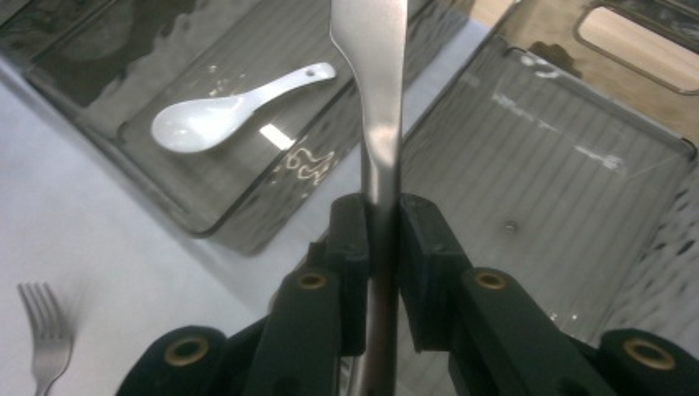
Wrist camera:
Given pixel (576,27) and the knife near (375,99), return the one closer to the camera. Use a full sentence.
In this photo, of pixel (576,27) and the knife near (375,99), the one closer to the camera is the knife near (375,99).
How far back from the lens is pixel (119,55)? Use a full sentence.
In camera coordinates, pixel (119,55) has a depth of 23.6 centimetres.
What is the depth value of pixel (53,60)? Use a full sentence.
Pixel (53,60) is at a depth of 20.9 centimetres.
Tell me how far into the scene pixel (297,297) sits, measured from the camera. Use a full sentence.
Pixel (297,297) appears at a camera distance of 6.3 centimetres.
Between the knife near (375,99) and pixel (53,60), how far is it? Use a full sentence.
The straight-line distance between pixel (53,60) and the knife near (375,99) is 22.2 centimetres.
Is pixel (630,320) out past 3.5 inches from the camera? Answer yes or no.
Yes
